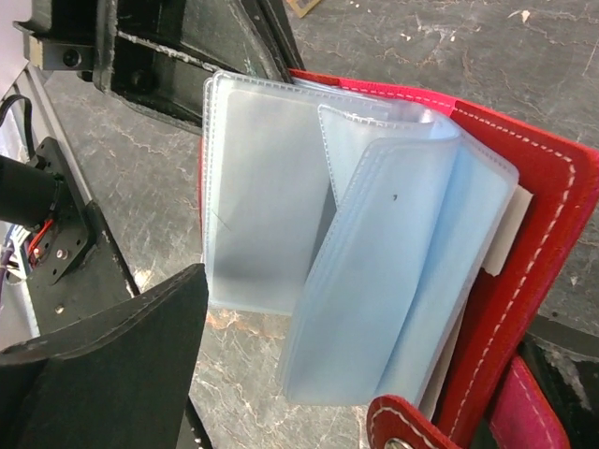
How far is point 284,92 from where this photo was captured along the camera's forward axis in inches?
4.63

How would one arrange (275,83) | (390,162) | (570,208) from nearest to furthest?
(570,208) → (390,162) → (275,83)

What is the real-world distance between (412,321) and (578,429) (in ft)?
0.144

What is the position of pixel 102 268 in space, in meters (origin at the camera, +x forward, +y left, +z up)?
(0.383, 0.182, -0.041)

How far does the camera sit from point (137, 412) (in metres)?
0.093

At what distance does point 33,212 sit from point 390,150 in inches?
17.38

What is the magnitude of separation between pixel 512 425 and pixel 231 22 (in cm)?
13.6

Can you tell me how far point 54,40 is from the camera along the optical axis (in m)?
0.137

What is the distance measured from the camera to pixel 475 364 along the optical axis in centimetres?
8.7

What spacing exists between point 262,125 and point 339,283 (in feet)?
0.173

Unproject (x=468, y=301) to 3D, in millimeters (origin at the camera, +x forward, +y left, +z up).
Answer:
(91, -39, -18)

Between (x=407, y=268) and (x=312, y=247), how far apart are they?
0.047 metres

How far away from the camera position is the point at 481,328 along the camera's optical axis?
0.085 metres

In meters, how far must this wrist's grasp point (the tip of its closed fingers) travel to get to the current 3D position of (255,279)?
0.023

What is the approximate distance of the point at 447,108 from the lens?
0.354ft

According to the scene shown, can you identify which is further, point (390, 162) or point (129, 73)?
point (129, 73)

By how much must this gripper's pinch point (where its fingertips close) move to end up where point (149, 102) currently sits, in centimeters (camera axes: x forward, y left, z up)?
(0.1, 6.1, 6.2)

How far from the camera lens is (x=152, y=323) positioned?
10.0 centimetres

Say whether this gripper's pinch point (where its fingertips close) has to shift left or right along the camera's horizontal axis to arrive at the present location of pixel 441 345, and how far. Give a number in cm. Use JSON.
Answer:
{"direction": "right", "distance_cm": 2.7}

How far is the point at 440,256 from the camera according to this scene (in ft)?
0.306

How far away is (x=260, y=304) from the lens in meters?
0.156

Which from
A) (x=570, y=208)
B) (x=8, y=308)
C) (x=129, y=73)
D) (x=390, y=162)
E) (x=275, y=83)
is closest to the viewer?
(x=570, y=208)

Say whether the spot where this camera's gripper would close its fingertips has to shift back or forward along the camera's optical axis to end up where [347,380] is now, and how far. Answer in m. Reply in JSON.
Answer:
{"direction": "back", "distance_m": 0.038}

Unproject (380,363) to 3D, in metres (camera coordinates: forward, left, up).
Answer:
(0.109, -0.022, -0.038)

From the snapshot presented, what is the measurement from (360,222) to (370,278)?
0.015m

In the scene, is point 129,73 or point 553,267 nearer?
point 553,267
